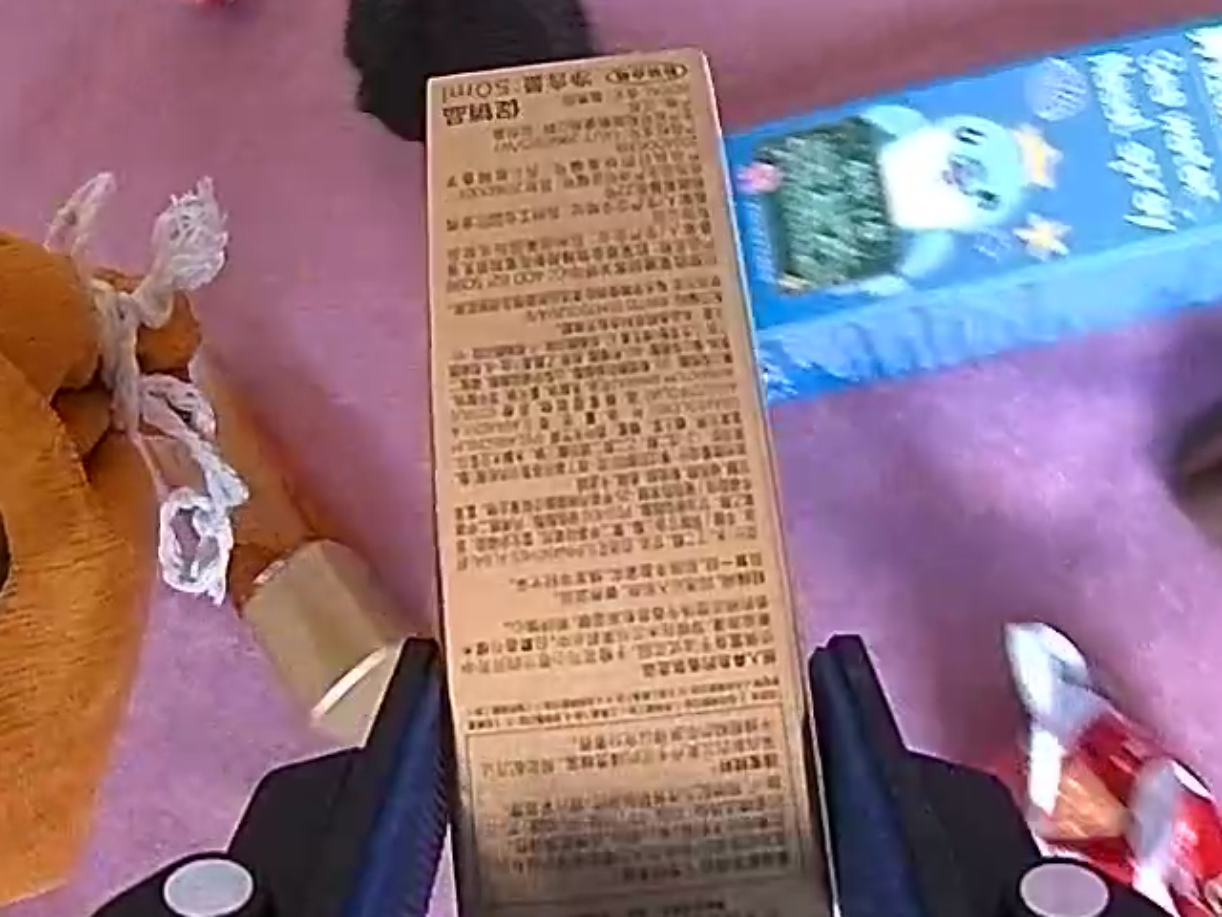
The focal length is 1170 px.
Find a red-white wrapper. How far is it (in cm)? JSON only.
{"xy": [1125, 793], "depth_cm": 16.7}
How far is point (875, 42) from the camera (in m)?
0.29
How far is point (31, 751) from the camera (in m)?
0.15
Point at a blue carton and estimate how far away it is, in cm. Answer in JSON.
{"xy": [1091, 182], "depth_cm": 20.7}
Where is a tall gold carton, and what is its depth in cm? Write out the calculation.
Location: (613, 470)
Edge pixels: (443, 621), (790, 580)
Apparent size = sqrt((790 - 443)^2 + (621 - 580)^2) = 349 px
Real size: about 3.5 cm
Distance = focal length * real size / apparent size = 1170 * 3.5 / 349 = 11.7 cm
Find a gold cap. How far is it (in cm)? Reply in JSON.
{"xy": [296, 566], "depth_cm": 25.5}
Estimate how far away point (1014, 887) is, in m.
0.08
